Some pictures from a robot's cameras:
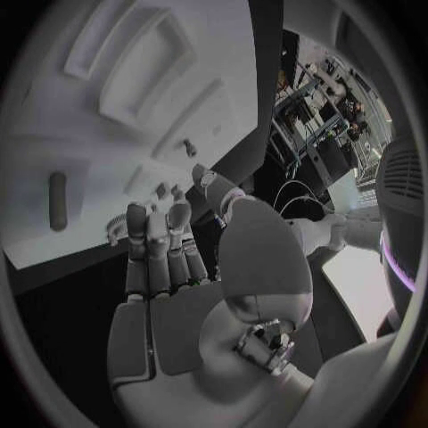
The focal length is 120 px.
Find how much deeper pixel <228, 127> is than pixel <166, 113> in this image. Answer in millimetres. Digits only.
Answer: 80
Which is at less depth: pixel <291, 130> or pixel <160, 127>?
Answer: pixel <160, 127>
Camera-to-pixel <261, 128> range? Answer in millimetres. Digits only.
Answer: 264
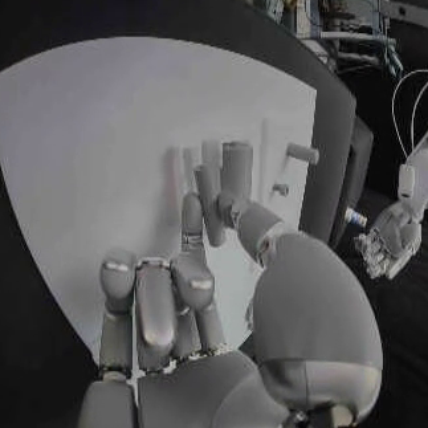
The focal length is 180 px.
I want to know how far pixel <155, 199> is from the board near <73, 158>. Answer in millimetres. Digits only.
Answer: 66
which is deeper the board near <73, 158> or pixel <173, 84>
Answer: pixel <173, 84>
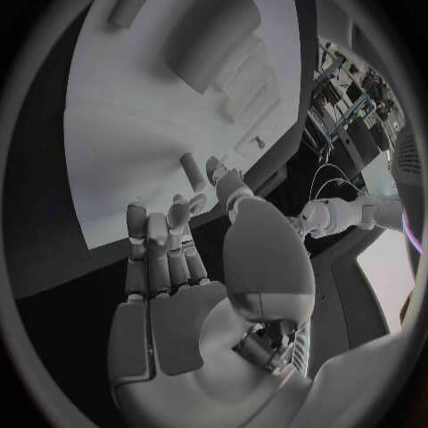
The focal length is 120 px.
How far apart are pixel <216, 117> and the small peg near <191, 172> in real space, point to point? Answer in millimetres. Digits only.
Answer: 63
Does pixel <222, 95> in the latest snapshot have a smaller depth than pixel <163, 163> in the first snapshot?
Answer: yes
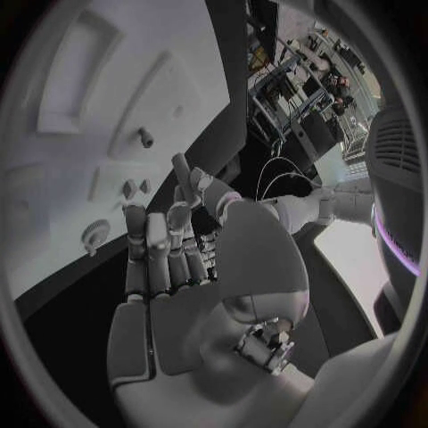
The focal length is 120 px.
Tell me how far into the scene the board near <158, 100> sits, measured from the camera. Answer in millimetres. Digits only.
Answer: 102
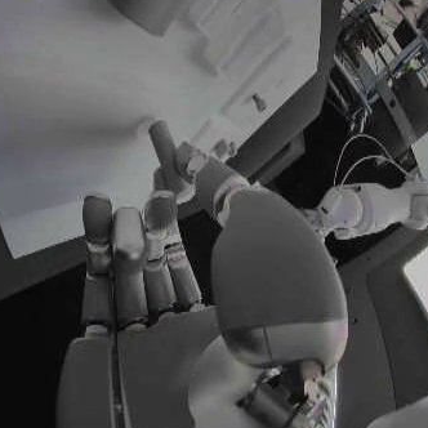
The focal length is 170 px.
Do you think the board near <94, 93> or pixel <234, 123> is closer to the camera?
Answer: board near <94, 93>
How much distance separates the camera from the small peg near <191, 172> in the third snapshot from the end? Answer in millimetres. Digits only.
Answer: 127
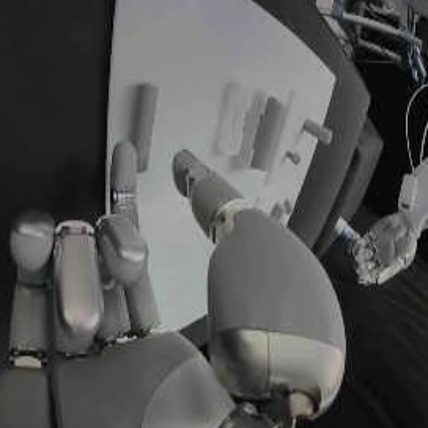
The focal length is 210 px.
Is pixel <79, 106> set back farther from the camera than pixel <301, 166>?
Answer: no
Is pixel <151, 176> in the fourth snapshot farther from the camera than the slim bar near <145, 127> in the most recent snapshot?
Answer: yes
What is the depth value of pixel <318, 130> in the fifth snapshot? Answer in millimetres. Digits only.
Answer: 2507
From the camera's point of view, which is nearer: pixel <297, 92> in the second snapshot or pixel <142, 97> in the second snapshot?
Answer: pixel <142, 97> in the second snapshot
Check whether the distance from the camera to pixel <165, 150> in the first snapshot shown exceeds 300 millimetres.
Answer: no
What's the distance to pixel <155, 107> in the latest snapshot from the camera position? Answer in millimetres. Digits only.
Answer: 130
